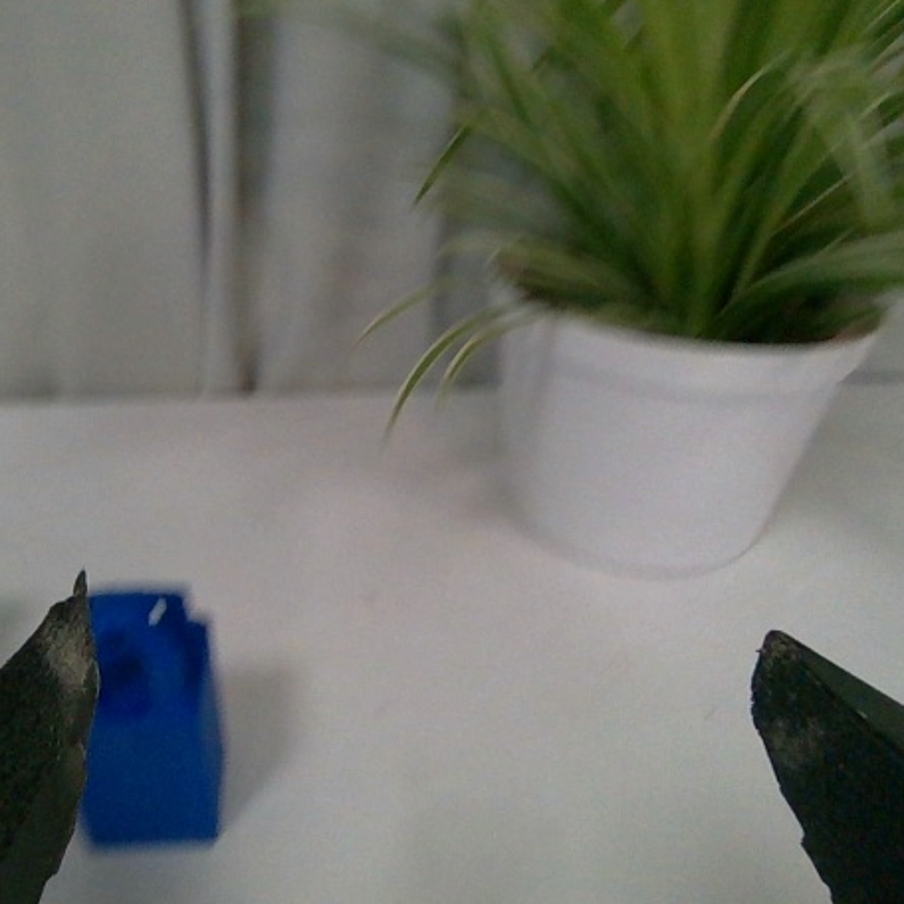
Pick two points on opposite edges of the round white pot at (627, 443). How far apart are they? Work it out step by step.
Real size ≈ 14.0 cm
Opposite edges: (504, 438), (799, 455)
Size in the image = √((799 − 504)² + (455 − 438)²) = 295 px
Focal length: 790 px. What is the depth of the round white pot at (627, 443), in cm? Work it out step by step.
Depth = focal length × real size / size in the image = 790 × 14.0 / 295 = 37.5 cm
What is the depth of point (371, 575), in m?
0.40
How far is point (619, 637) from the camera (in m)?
0.37
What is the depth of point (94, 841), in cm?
26.9
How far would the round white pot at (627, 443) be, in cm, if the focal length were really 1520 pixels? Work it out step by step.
Depth = focal length × real size / size in the image = 1520 × 14.0 / 295 = 72.1 cm
